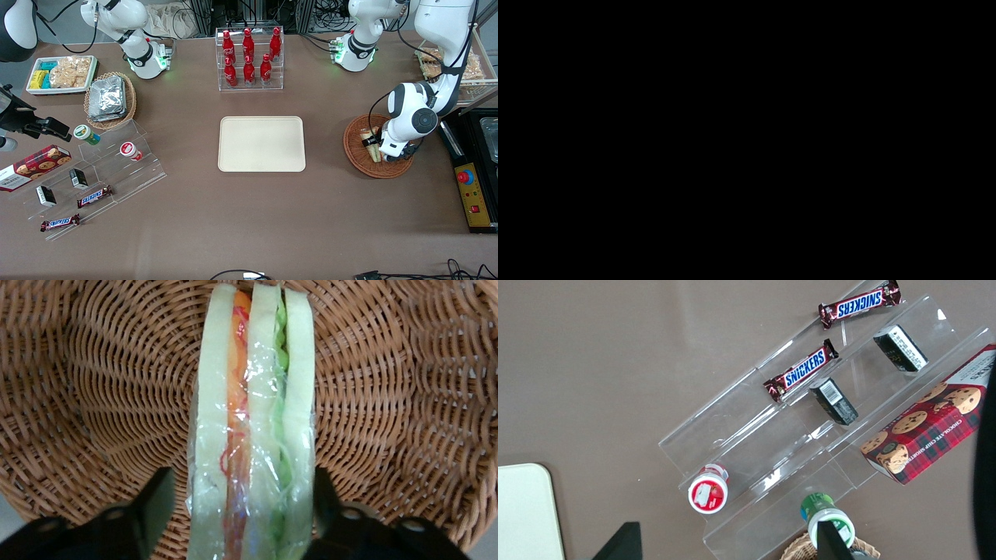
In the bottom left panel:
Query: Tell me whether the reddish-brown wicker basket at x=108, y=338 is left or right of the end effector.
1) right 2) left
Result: 2
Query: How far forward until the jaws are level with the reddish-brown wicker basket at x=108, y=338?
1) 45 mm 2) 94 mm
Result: 1
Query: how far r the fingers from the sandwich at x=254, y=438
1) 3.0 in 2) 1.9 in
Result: 2
